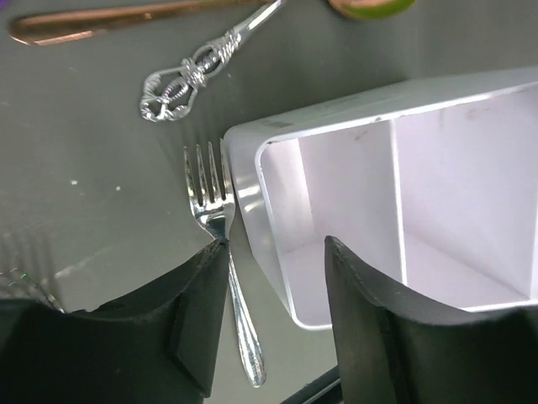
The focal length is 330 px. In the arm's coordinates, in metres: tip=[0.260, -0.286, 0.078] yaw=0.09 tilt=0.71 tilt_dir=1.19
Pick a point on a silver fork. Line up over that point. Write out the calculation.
Silver fork: at (215, 210)
Spot straight below the gripper: (266, 236)
Error right in the image: about -0.016 m
Error up in the image: about 0.001 m
Image right, in the arm's axes = (cos(yaw), sin(yaw)) = (cos(0.09), sin(0.09)) = (0.996, 0.090)
Image up, in the arm's axes = (-sin(yaw), cos(yaw)) = (-0.090, 0.996)
Move = error right * image right + error up * image up = -0.016 * (0.996, 0.090) + 0.001 * (-0.090, 0.996) = (-0.016, 0.000) m
Goal = tip + move = (0.260, -0.286) + (-0.016, 0.000) = (0.244, -0.286) m
Distance to move = sqrt((-0.016)^2 + 0.000^2) = 0.016 m
Lined up before moving (within 0.02 m)? 0.016 < 0.02, so yes
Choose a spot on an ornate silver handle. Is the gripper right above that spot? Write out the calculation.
Ornate silver handle: at (181, 84)
Spot straight below the gripper: (266, 236)
Error right in the image: about -0.031 m
Error up in the image: about 0.073 m
Image right, in the arm's axes = (cos(yaw), sin(yaw)) = (cos(0.09), sin(0.09)) = (0.996, 0.090)
Image up, in the arm's axes = (-sin(yaw), cos(yaw)) = (-0.090, 0.996)
Move = error right * image right + error up * image up = -0.031 * (0.996, 0.090) + 0.073 * (-0.090, 0.996) = (-0.037, 0.070) m
Goal = tip + move = (0.260, -0.286) + (-0.037, 0.070) = (0.223, -0.216) m
Distance to move = sqrt((-0.037)^2 + 0.070^2) = 0.079 m
Lined up (within 0.02 m)? 0.079 >= 0.02, so no
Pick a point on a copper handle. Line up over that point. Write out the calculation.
Copper handle: at (109, 21)
Spot straight below the gripper: (266, 236)
Error right in the image: about -0.062 m
Error up in the image: about 0.101 m
Image right, in the arm's axes = (cos(yaw), sin(yaw)) = (cos(0.09), sin(0.09)) = (0.996, 0.090)
Image up, in the arm's axes = (-sin(yaw), cos(yaw)) = (-0.090, 0.996)
Move = error right * image right + error up * image up = -0.062 * (0.996, 0.090) + 0.101 * (-0.090, 0.996) = (-0.071, 0.095) m
Goal = tip + move = (0.260, -0.286) + (-0.071, 0.095) = (0.189, -0.191) m
Distance to move = sqrt((-0.071)^2 + 0.095^2) = 0.119 m
Lined up before moving (within 0.02 m)? 0.119 >= 0.02, so no
